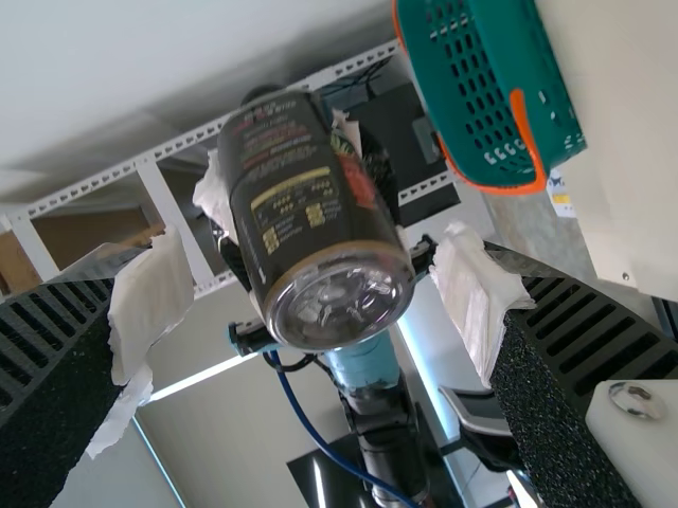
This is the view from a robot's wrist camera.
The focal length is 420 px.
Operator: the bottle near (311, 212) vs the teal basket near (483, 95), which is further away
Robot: the teal basket
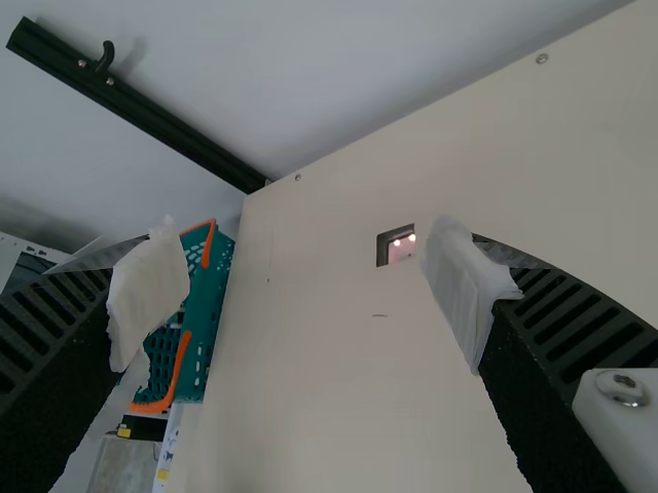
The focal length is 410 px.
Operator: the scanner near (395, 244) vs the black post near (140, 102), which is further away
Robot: the black post
